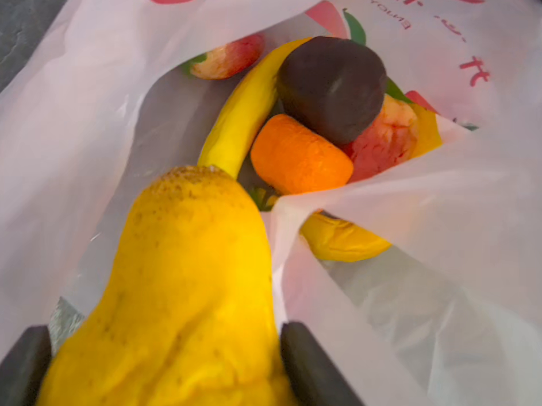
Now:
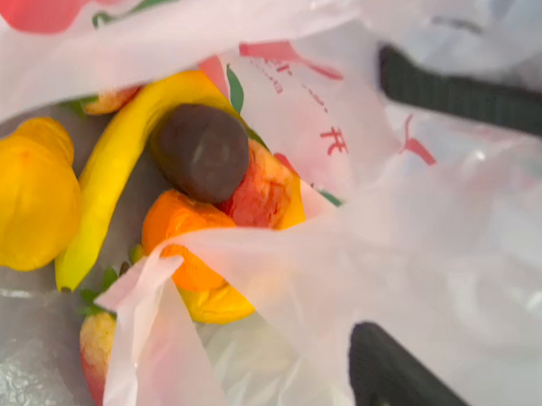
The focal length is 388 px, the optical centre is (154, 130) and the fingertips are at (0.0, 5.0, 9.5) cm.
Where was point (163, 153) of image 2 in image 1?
[296, 93]
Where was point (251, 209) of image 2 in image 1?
[374, 155]
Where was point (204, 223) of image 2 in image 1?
[336, 162]
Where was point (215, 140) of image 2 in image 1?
[355, 73]
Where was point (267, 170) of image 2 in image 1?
[388, 113]
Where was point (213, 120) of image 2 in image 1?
[353, 53]
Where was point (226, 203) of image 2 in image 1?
[350, 147]
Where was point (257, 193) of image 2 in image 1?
[379, 138]
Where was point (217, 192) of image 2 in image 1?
[345, 132]
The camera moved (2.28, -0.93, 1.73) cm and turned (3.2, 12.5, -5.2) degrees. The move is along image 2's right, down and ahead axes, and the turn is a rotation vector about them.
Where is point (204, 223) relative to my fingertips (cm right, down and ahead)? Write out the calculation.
Match in image 1: (336, 162)
Lens distortion: small
With the camera's turn undone = (336, 162) rotated by (-3.2, -12.5, 5.2) degrees = (238, 193)
Shift in x = 238 - 204 = 34 px
Pixels from centre = 238 - 154 = 84 px
Depth = (focal length * move right - pixels from centre * move ahead) / shift = (388 * 2.28 - 84 * 1.73) / 34 = (884.64 - 145.32) / 34 = 739.32 / 34 = 21.7 cm
Right of the camera: about 2.8 cm
Down from the camera: about 4.9 cm
Offset = (right, down, depth) - fingertips = (2.8, 4.9, 21.7) - (0.0, 5.0, 9.5) = (2.8, -0.1, 12.2) cm
Between the fingers? no
